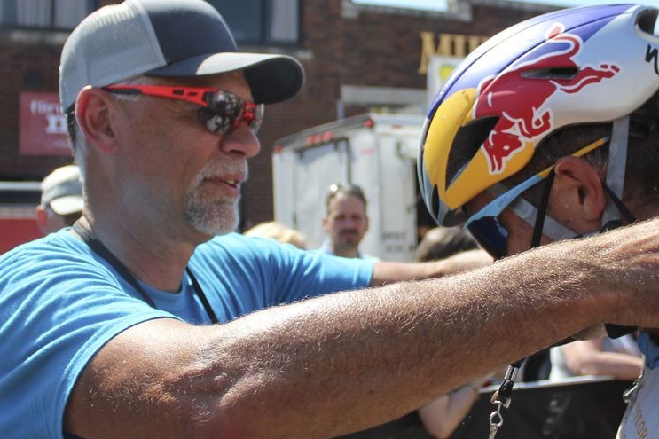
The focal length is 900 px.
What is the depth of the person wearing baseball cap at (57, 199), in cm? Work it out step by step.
Edge pixels: (60, 167), (60, 229)
Physical span ≈ 35.1 cm
Span in pixels = 229 − 167 = 62 px
Distance from the camera = focal length × physical span / span in pixels = 900 × 35.1 / 62 = 509.5 cm
